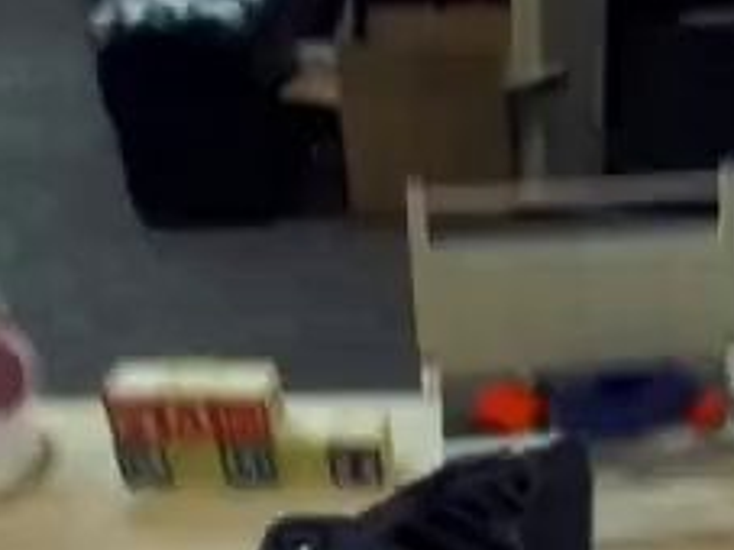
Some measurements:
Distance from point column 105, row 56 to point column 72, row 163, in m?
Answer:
0.882 m
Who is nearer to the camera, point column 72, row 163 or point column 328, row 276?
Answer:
point column 328, row 276
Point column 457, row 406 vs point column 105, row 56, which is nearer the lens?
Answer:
point column 457, row 406
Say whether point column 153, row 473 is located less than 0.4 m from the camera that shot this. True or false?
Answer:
false
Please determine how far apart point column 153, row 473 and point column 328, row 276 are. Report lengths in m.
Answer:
2.447 m
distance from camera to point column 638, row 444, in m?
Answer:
0.597 m
